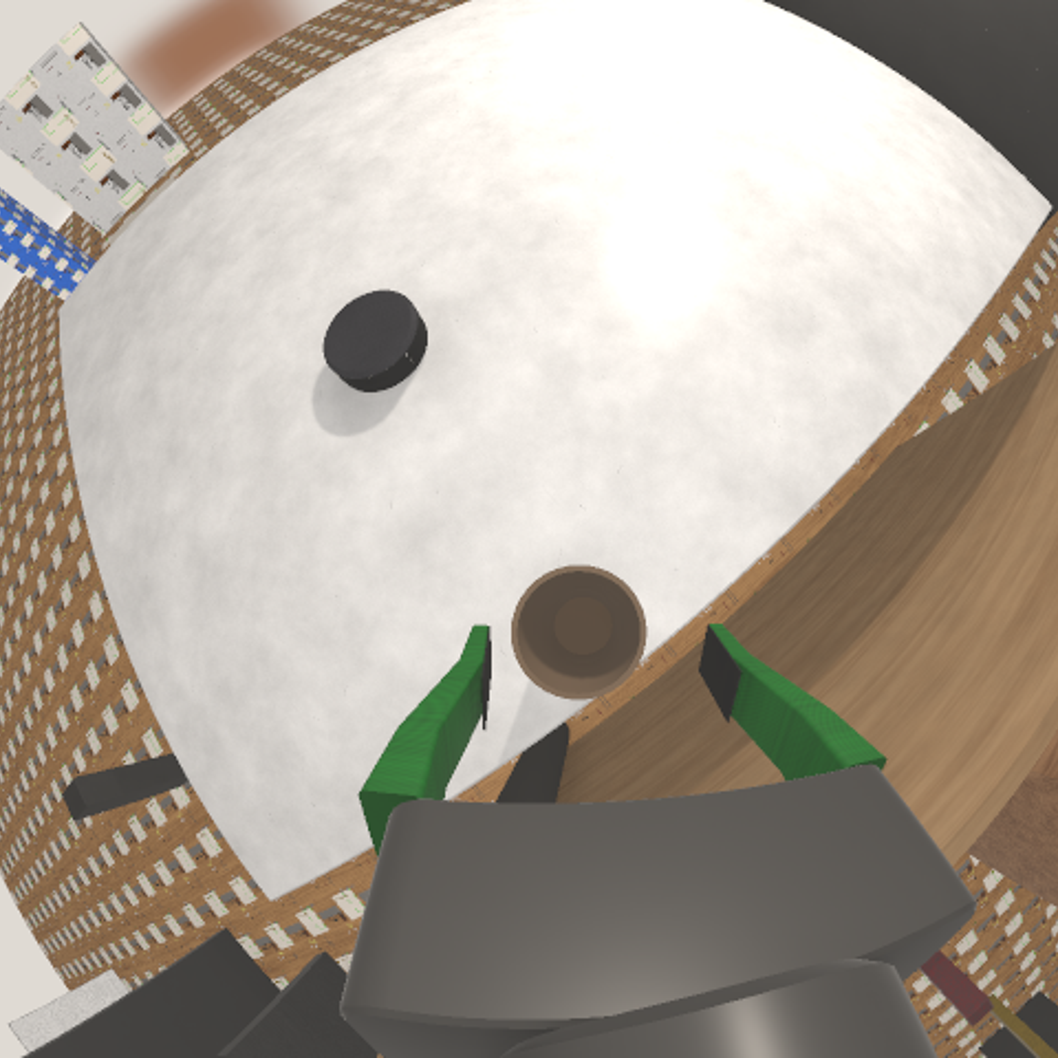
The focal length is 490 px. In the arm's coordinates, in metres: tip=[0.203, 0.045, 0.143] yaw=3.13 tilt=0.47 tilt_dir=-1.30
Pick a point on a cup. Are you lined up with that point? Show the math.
Cup: pixel (578, 631)
Going straight down, the gripper lands at: (597, 630)
Offset right in the image ≈ -0.012 m
Offset up in the image ≈ 0.000 m
Image right, in the arm's axes = (cos(yaw), sin(yaw)) = (cos(3.13), sin(3.13)) = (-1.000, 0.012)
Image up, in the arm's axes = (-sin(yaw), cos(yaw)) = (-0.012, -1.000)
Move = offset right × image right + offset up × image up = -0.012 × (-1.000, 0.012) + 0.000 × (-0.012, -1.000) = (0.012, 0.000) m
Target = tip + move = (0.203, 0.045) + (0.012, 0.000) = (0.215, 0.045) m
Distance to move = √(0.012² + 0.000²) = 0.012 m
Lined up (within 0.02 m)? 0.012 < 0.02, so yes
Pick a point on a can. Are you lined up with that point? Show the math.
Can: pixel (375, 340)
Going straight down, the gripper lands at: (597, 630)
Offset right in the image ≈ -0.167 m
Offset up in the image ≈ 0.216 m
Image right, in the arm's axes = (cos(yaw), sin(yaw)) = (cos(3.13), sin(3.13)) = (-1.000, 0.012)
Image up, in the arm's axes = (-sin(yaw), cos(yaw)) = (-0.012, -1.000)
Move = offset right × image right + offset up × image up = -0.167 × (-1.000, 0.012) + 0.216 × (-0.012, -1.000) = (0.164, -0.218) m
Target = tip + move = (0.203, 0.045) + (0.164, -0.218) = (0.367, -0.173) m
Distance to move = √(0.164² + (-0.218)²) = 0.273 m
Lined up (within 0.02 m)? 0.273 ≥ 0.02, so no
